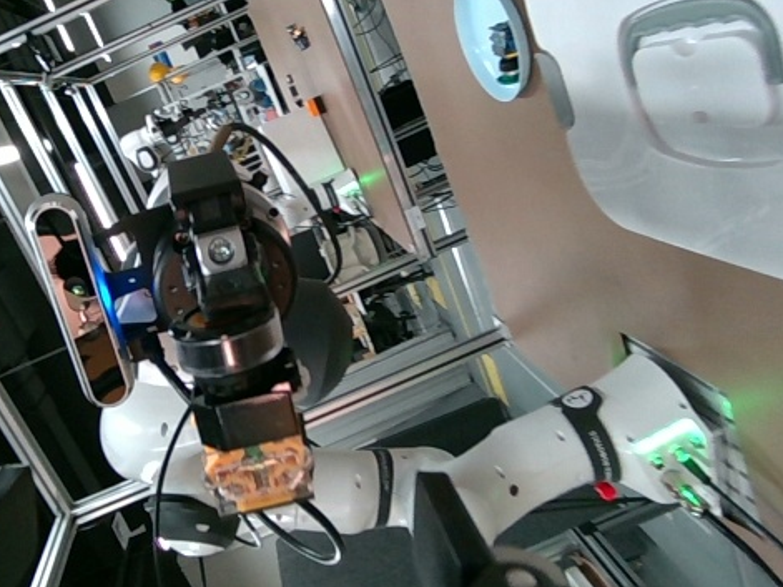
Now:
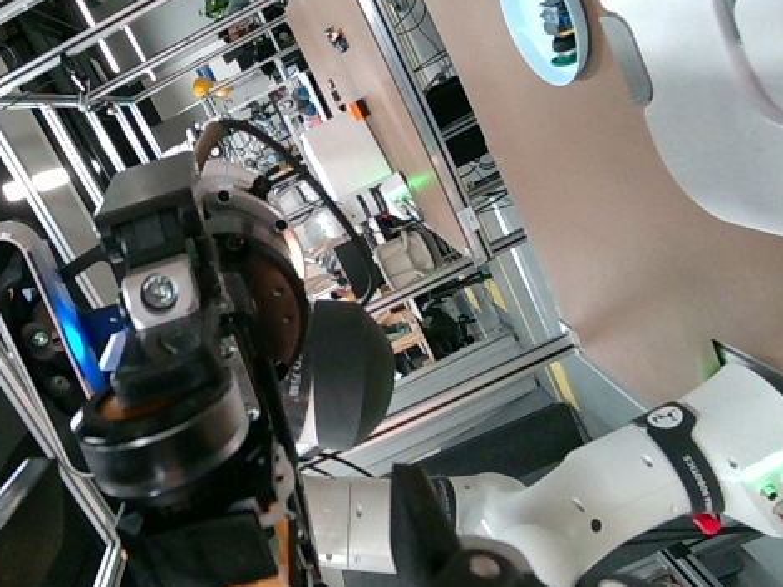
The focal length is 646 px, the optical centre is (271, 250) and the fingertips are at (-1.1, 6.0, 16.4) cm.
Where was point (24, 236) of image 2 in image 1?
[69, 205]
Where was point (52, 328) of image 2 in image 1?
[89, 282]
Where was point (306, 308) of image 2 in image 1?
[296, 278]
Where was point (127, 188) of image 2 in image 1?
[191, 176]
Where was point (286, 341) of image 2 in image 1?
[280, 303]
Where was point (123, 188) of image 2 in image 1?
[188, 175]
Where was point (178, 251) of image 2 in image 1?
[232, 224]
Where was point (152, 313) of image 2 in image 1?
[216, 264]
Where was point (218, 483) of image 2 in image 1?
[265, 373]
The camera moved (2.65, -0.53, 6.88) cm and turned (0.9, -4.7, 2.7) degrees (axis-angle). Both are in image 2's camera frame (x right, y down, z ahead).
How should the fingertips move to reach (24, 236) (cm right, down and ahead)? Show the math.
Same point in image 1: (69, 205)
Lens distortion: small
Without the rotation = (69, 205) rotated by (-0.9, 4.7, -2.7) degrees = (124, 224)
Parallax in x = 124 - 24 = 100 px
Pixels from centre = 124 - 271 = -147 px
Depth = (focal length * move right - pixels from centre * move ahead) / parallax = (646 * 2.65 - (-147) * 6.88) / 100 = (1711.9 - (-1011.36)) / 100 = 2723.26 / 100 = 27.2 cm
Right of the camera = (x - centre x) * depth / focal length = (24 - 271) * 27.2 / 646 = -10.4 cm
Down from the camera = (y - centre y) * depth / focal length = (236 - 250) * 27.2 / 646 = -0.6 cm
Offset = (right, down, depth) - fingertips = (-10.4, -0.6, 27.2) - (-1.1, 6.0, 16.4) = (-9.3, -6.6, 10.8) cm
If I closed now, would that point be between the fingertips? no
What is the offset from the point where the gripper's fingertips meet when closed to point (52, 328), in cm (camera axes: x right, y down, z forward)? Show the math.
Same point in image 1: (89, 282)
Lens distortion: small
Without the rotation = (89, 282) rotated by (-0.9, 4.7, -2.7) degrees = (147, 299)
Parallax in x = 147 - 52 = 95 px
Pixels from centre = 147 - 271 = -124 px
Depth = (focal length * move right - pixels from centre * move ahead) / parallax = (646 * 2.65 - (-124) * 6.88) / 95 = (1711.9 - (-853.12)) / 95 = 2565.02 / 95 = 27.0 cm
Right of the camera = (x - centre x) * depth / focal length = (52 - 271) * 27.0 / 646 = -9.2 cm
Down from the camera = (y - centre y) * depth / focal length = (328 - 250) * 27.0 / 646 = 3.3 cm
Offset = (right, down, depth) - fingertips = (-9.2, 3.3, 27.0) - (-1.1, 6.0, 16.4) = (-8.1, -2.7, 10.6) cm
If I closed now, would that point be between the fingertips? no
